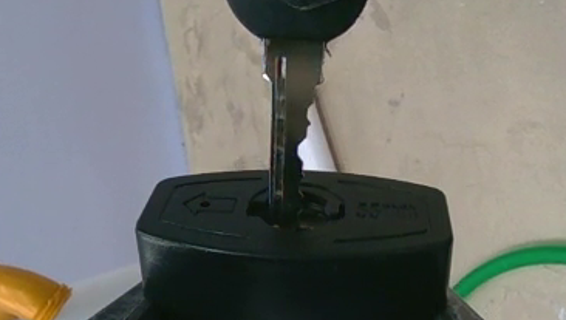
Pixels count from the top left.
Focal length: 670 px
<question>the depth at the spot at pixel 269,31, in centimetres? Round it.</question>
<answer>Maybe 12 cm.</answer>
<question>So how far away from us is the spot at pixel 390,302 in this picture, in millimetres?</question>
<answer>About 112 mm.</answer>
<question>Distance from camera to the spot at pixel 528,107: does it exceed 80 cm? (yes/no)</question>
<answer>no</answer>
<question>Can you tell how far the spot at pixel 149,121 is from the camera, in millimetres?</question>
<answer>Somewhere near 771 mm.</answer>
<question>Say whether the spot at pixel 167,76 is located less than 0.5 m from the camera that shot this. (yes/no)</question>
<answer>no</answer>
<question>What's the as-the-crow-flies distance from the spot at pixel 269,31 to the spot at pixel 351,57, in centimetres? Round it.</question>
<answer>I'd say 40 cm.</answer>
